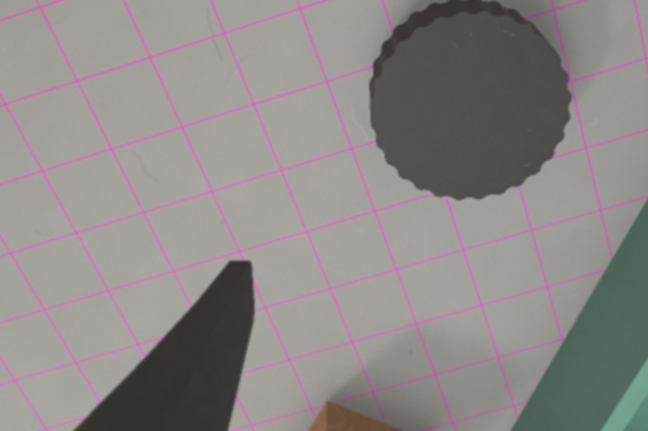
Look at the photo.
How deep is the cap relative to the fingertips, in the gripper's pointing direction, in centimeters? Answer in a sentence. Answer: In the gripper's forward direction, the gap from the tips to the cap measures 9.2 cm.
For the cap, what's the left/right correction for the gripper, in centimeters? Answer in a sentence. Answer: The side offset from the fingertips to the cap works out to 0.8 cm to the right.
